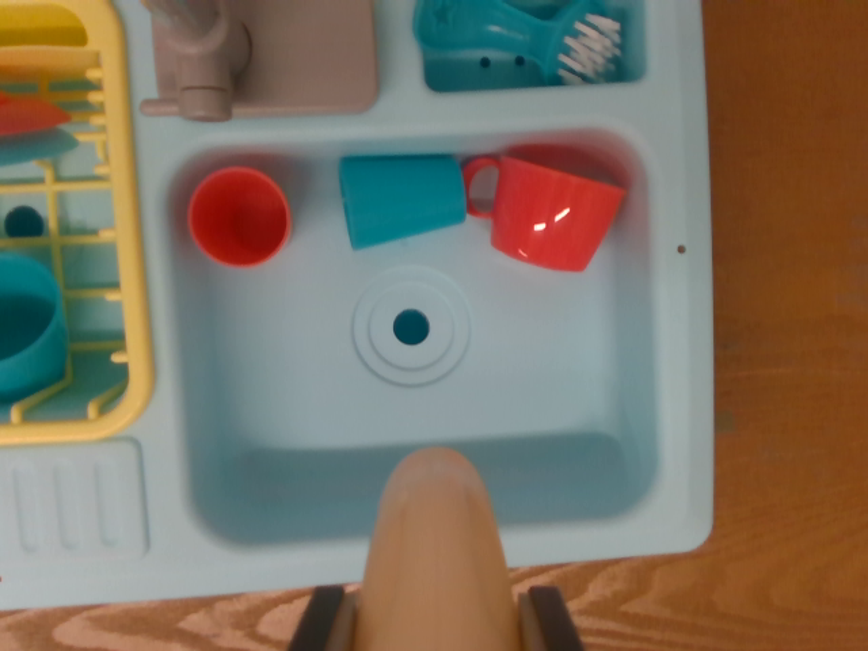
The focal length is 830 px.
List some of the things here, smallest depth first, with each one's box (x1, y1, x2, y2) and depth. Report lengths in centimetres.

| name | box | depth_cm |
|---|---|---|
| grey toy faucet | [142, 0, 251, 122] | 27.6 |
| red plate | [0, 92, 71, 137] | 30.8 |
| yellow dish rack | [0, 0, 155, 445] | 32.6 |
| teal scrub brush | [415, 0, 621, 85] | 34.9 |
| red cup | [462, 156, 625, 271] | 35.8 |
| teal cup | [339, 156, 467, 250] | 36.9 |
| teal cup | [0, 254, 68, 403] | 37.5 |
| red cup | [187, 167, 292, 267] | 39.2 |
| light blue toy sink | [0, 0, 713, 608] | 40.7 |

